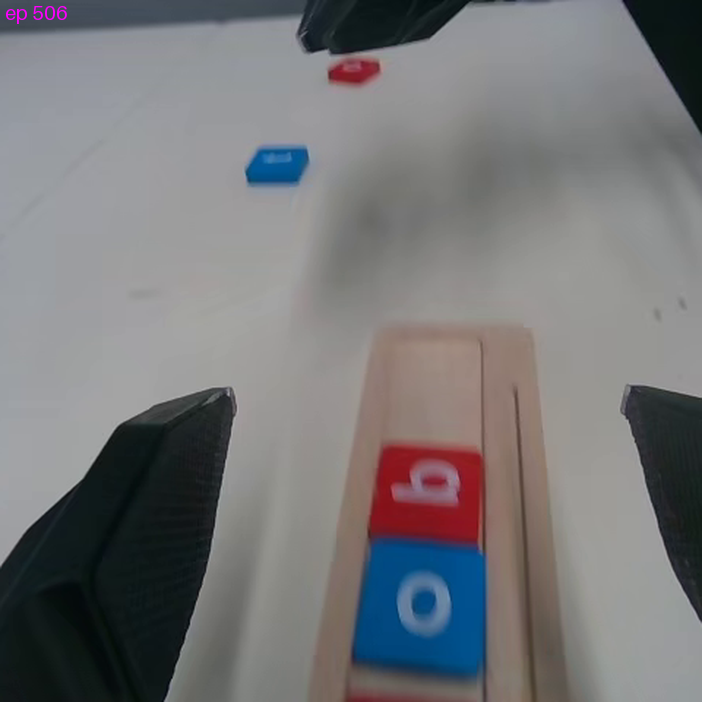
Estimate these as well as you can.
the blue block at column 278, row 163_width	34 mm.
